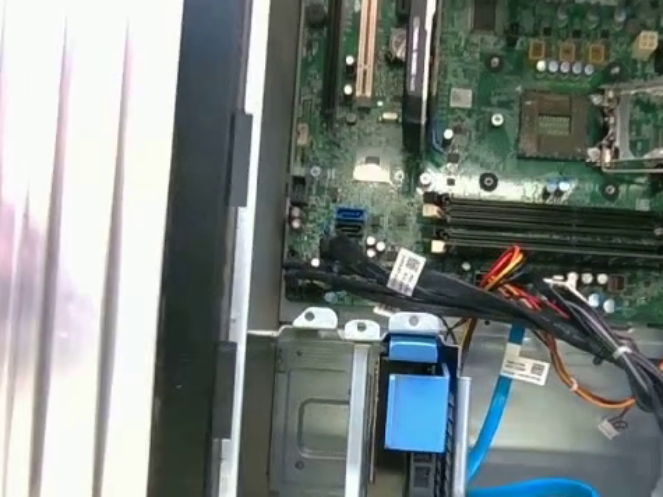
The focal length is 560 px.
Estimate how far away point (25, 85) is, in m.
0.353
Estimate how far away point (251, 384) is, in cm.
28.4
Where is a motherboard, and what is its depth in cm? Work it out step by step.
Location: (455, 116)
Opposite edges: (294, 137), (662, 154)
Apparent size = √((662 - 294)² + (154 - 137)²) = 368 px
Actual size ≈ 22.0 cm
Distance = focal length · actual size / apparent size = 560 · 22.0 / 368 = 33.5 cm
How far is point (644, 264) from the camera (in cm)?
33.6
